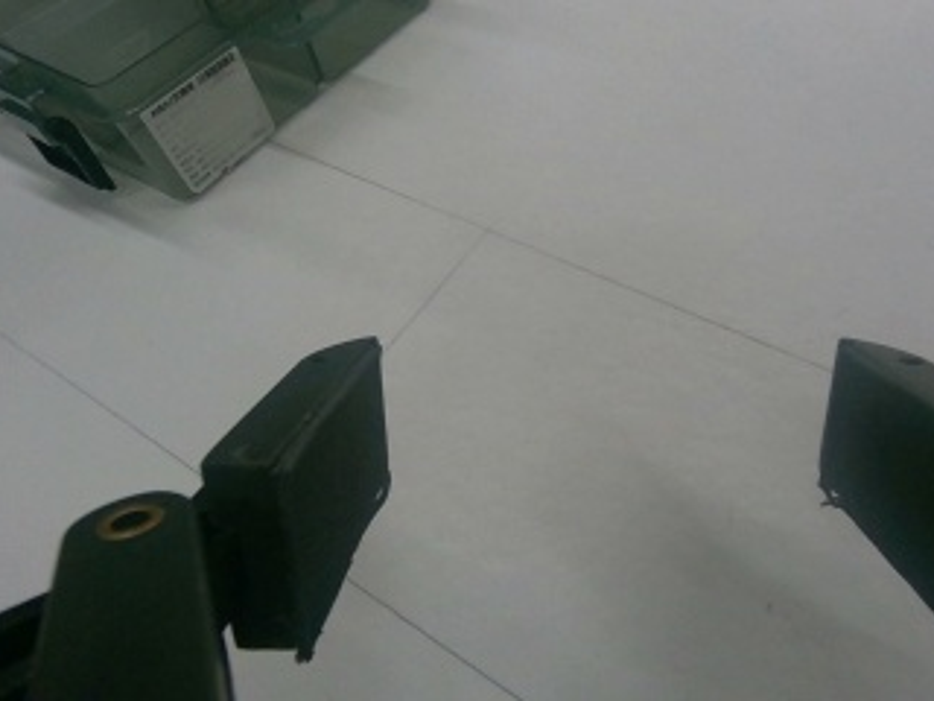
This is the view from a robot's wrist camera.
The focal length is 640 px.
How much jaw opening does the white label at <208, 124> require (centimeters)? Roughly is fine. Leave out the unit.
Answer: 3
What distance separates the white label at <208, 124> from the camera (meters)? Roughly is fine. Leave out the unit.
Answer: 0.18
